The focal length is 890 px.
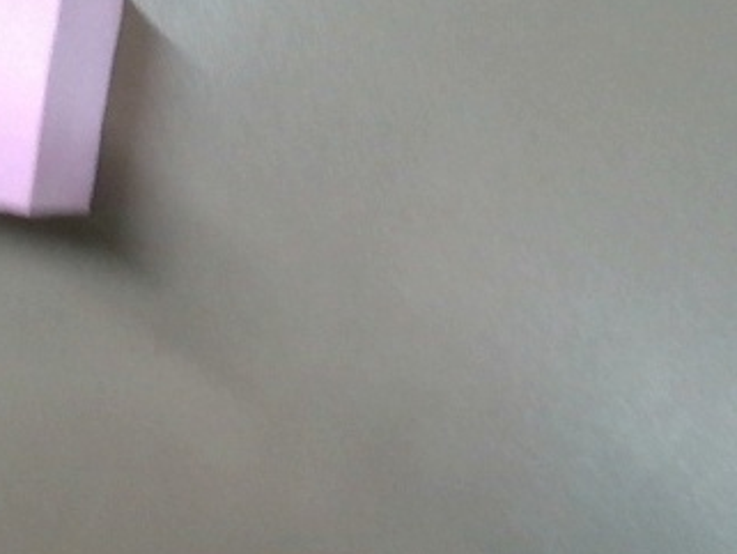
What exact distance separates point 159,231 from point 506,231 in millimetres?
103

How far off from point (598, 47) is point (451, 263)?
0.075 m

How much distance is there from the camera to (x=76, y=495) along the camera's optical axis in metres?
0.268

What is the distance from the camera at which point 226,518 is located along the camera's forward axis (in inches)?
10.71

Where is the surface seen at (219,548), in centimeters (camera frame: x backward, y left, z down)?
(-27.3, 4.7, 8.6)

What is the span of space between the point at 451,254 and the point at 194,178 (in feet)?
0.260

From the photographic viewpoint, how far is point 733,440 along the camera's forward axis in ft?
0.925

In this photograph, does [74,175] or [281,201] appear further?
[281,201]

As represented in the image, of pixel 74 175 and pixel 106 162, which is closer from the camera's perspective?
pixel 74 175

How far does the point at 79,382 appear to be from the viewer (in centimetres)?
26.5

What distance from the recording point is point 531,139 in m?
0.269

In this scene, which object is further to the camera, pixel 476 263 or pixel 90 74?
pixel 476 263

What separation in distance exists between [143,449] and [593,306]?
0.144m

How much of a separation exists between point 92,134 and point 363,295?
91 millimetres

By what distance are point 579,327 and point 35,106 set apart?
0.167 metres

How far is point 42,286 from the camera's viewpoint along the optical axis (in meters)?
0.261

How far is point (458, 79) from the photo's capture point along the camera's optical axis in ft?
0.871

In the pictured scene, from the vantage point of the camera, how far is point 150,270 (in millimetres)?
263

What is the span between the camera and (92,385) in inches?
10.44

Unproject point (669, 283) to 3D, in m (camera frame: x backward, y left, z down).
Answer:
(-0.276, -0.090, 0.003)

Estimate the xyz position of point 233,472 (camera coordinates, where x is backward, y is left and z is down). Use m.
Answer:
(-0.271, 0.042, 0.061)
